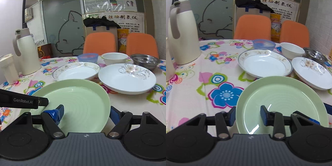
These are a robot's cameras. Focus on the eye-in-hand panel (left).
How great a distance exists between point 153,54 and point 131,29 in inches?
23.08

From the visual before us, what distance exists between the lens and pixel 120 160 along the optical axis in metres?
0.033

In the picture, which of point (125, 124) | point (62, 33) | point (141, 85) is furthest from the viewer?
point (62, 33)

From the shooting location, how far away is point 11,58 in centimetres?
34.9

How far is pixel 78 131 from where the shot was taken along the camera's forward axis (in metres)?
0.117

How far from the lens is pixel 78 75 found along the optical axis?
35.0 cm

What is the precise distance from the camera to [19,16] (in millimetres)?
501

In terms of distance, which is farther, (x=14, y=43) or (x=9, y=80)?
(x=9, y=80)

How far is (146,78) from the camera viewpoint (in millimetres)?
253

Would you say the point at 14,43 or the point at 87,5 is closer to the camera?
the point at 14,43

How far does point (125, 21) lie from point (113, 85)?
4.169ft

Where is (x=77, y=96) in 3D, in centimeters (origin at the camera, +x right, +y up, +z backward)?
(-1.0, -2.5, -17.2)

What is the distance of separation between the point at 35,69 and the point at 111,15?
1254mm

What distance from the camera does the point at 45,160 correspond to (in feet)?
0.107

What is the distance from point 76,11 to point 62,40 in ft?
1.911

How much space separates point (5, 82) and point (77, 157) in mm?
606

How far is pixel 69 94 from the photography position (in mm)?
183

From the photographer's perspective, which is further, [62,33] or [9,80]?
[62,33]

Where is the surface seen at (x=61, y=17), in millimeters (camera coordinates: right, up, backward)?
(-376, 1135, -1337)

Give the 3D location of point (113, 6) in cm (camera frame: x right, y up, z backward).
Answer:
(41.2, 108.7, -98.4)

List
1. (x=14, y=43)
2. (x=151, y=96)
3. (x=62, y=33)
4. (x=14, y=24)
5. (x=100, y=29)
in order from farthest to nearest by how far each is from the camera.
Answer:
(x=62, y=33), (x=100, y=29), (x=14, y=24), (x=14, y=43), (x=151, y=96)

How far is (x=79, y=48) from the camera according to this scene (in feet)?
5.122

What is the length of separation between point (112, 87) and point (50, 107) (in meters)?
0.140
